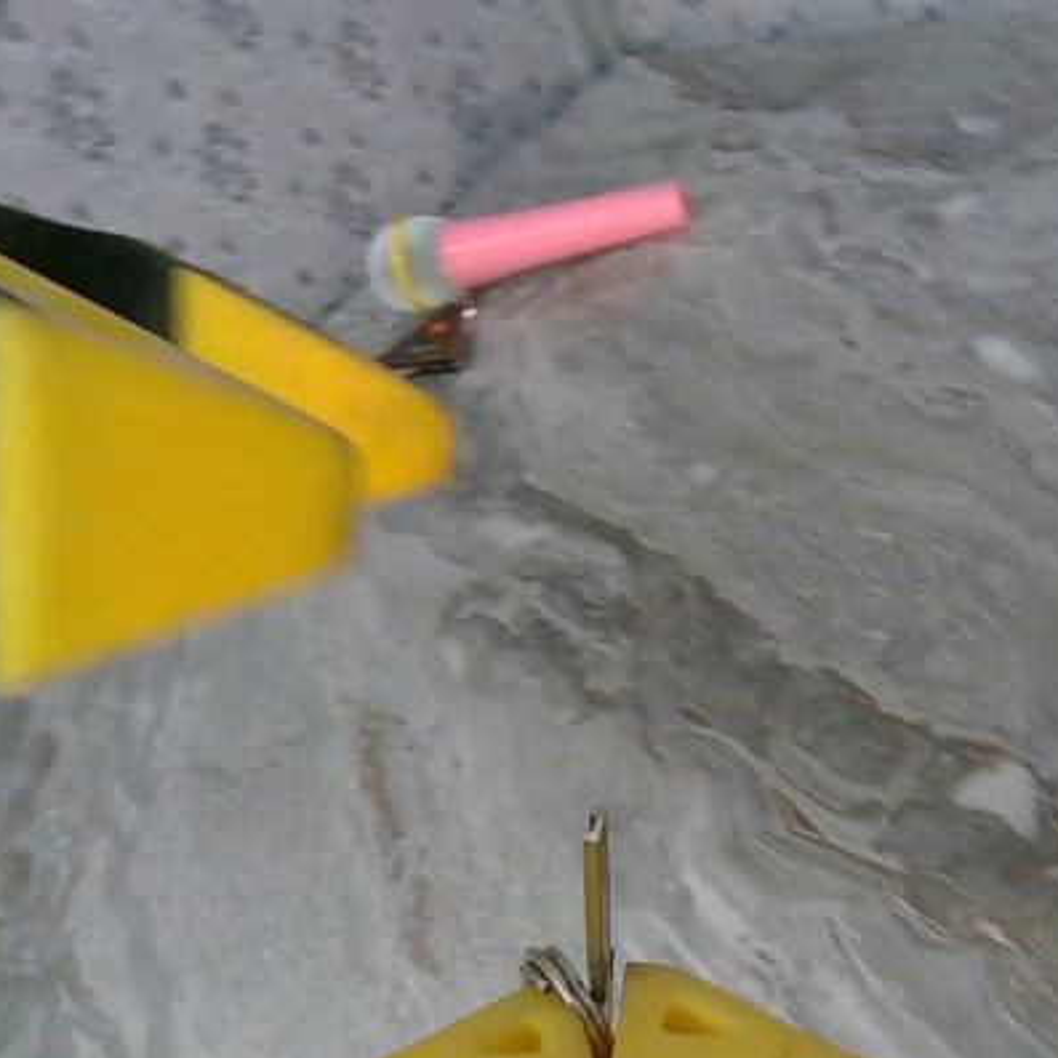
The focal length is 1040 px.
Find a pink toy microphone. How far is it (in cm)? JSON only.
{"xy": [427, 265], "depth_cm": 55.4}
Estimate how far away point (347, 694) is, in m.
0.40
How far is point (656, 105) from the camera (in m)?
0.66
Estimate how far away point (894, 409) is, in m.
0.37
